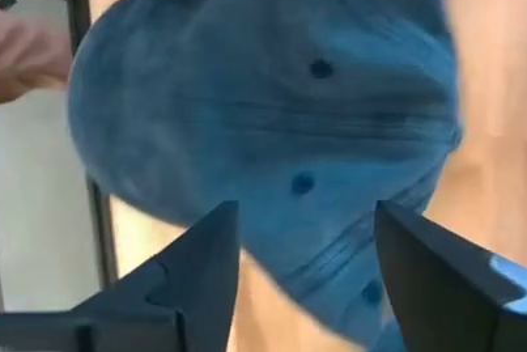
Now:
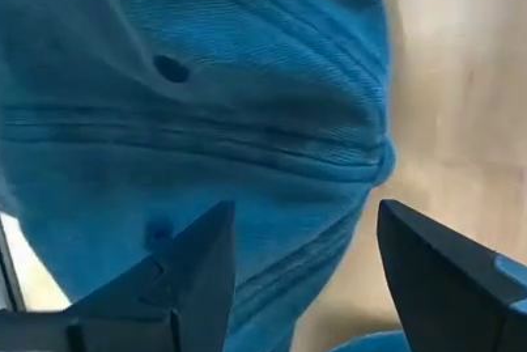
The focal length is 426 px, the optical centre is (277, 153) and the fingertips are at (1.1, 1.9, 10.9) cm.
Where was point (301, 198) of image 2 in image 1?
[400, 157]
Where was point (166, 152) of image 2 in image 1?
[301, 134]
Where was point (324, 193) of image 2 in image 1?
[417, 153]
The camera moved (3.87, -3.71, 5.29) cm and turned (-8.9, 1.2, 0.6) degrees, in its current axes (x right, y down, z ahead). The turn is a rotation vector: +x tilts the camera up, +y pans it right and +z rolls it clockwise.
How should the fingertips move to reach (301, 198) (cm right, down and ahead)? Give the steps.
In image 1: (400, 157)
Lens distortion: small
Without the rotation = (400, 157) rotated by (8.9, -1.2, -0.6) degrees = (391, 89)
Disparity in y = 89 - 198 = -109 px
Pixels from centre = 89 - 153 = -64 px
Depth = (focal length × move down - pixels from centre × move ahead) / disparity = (426 × (-3.71) - (-64) × 5.29) / (-109) = (-1580.46 - (-338.56)) / (-109) = -1241.9 / (-109) = 11.4 cm
Right of the camera = (x - centre x) × depth / focal length = (301 - 277) × 11.4 / 426 = 0.6 cm
Down from the camera = (y - centre y) × depth / focal length = (198 - 153) × 11.4 / 426 = 1.2 cm
Offset = (right, down, depth) - fingertips = (0.6, 1.2, 11.4) - (1.1, 1.9, 10.9) = (-0.5, -0.7, 0.5) cm
Between the fingers? maybe
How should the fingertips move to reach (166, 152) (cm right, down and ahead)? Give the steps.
In image 1: (301, 134)
Lens distortion: small
Without the rotation = (301, 134) rotated by (8.9, -1.2, -0.6) degrees = (292, 67)
Disparity in x = 292 - 166 = 126 px
Pixels from centre = 292 - 277 = 15 px
Depth = (focal length × move right - pixels from centre × move ahead) / disparity = (426 × 3.87 - 15 × 5.29) / 126 = (1648.62 - 79.35) / 126 = 1569.27 / 126 = 12.5 cm
Right of the camera = (x - centre x) × depth / focal length = (166 - 277) × 12.5 / 426 = -3.3 cm
Down from the camera = (y - centre y) × depth / focal length = (152 - 153) × 12.5 / 426 = 0.0 cm
Offset = (right, down, depth) - fingertips = (-3.3, 0.0, 12.5) - (1.1, 1.9, 10.9) = (-4.4, -1.9, 1.6) cm
Between the fingers? no
